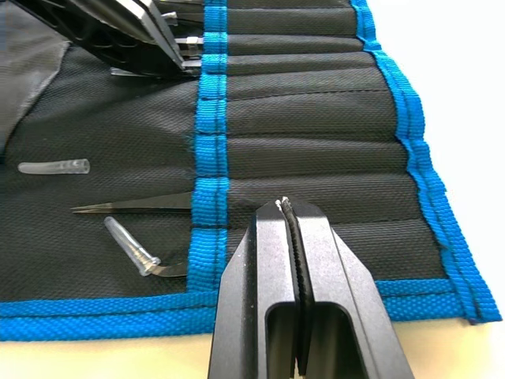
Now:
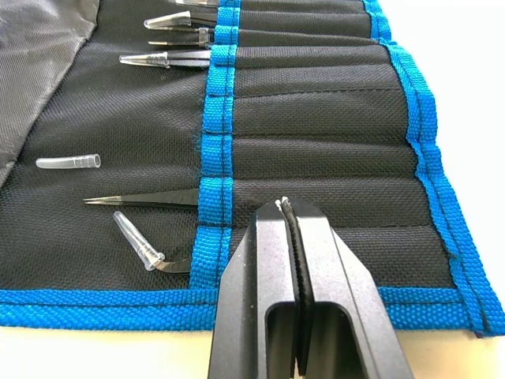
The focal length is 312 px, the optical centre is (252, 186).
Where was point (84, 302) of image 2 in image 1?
[78, 312]
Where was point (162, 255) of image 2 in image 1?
[157, 259]
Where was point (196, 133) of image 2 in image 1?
[190, 134]
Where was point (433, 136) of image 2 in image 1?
[421, 133]
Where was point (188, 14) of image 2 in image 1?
[174, 15]
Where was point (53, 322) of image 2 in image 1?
[46, 334]
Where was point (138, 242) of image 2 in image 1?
[132, 247]
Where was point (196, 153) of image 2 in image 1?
[190, 154]
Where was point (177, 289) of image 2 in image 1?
[174, 293]
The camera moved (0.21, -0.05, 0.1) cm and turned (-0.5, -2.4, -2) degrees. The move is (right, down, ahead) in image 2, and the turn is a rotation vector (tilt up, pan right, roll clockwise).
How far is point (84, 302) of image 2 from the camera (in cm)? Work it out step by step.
Match in image 1: (78, 312)
Lens distortion: small
Without the rotation = (78, 312) rotated by (0.5, 2.4, 2) degrees = (91, 300)
Shift in x = 91 − 84 = 7 px, too small to triangulate
Depth by eye ≈ 9.3 cm
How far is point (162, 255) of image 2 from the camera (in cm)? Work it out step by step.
Match in image 1: (157, 259)
Lens distortion: small
Without the rotation = (157, 259) rotated by (0.5, 2.4, 2) degrees = (169, 252)
Shift in x = 169 − 162 = 7 px, too small to triangulate
Depth by eye ≈ 10.0 cm
